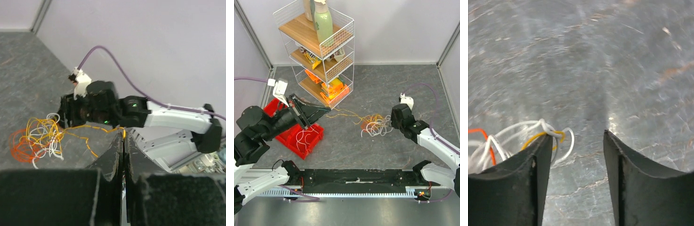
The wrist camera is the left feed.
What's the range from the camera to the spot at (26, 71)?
75.9 cm.
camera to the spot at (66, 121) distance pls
53.1 cm.
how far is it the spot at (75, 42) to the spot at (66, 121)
53.4 cm.
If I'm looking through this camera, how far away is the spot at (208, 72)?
70.5 cm.
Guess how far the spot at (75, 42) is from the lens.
91.5 cm.
